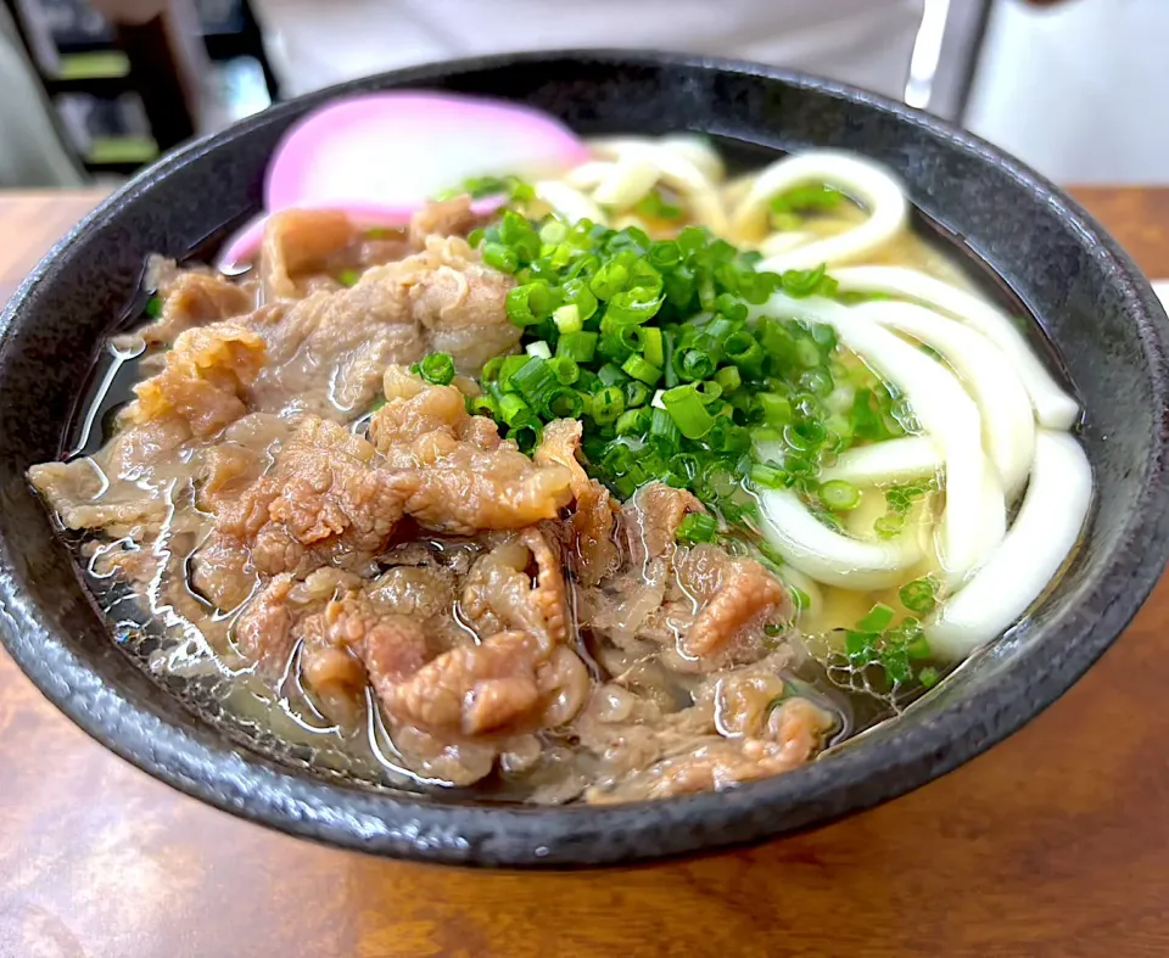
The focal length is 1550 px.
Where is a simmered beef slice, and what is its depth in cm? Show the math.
Pixel: (384, 326)
Edge pixels: (257, 382), (510, 283)
Size in the image = √((510 − 257)² + (382 − 283)²) = 272 px
Physical size ≈ 5.0 cm
Depth = focal length × physical size / size in the image = 1550 × 5.0 / 272 = 28.5 cm
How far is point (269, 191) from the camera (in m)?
0.322
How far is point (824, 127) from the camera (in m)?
0.333
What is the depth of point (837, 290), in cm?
30.8
